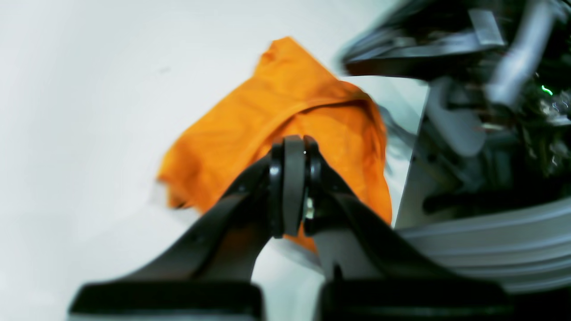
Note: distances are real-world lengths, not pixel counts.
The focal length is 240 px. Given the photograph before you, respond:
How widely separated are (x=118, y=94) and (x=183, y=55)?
0.069 metres

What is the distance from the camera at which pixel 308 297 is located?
211mm

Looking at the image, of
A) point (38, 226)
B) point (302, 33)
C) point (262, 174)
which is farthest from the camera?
point (302, 33)

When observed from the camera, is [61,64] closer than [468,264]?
Yes

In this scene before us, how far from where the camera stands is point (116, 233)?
6.16 inches

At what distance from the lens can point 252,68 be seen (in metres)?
0.261

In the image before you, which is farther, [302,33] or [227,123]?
[302,33]

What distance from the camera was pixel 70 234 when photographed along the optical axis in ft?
0.476

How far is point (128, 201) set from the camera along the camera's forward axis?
6.52 inches

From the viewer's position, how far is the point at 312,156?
3.86 inches

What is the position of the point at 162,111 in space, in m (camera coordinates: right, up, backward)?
(-0.104, 0.042, -0.197)

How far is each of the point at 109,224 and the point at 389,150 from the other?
326mm

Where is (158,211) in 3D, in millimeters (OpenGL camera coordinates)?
(-94, -35, -173)

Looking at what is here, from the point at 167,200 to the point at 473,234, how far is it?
0.990ft

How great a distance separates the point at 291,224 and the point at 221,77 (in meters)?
0.185

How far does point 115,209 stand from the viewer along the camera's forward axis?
0.526 ft

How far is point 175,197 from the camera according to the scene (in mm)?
180

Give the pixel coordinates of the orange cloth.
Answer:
[276,102]
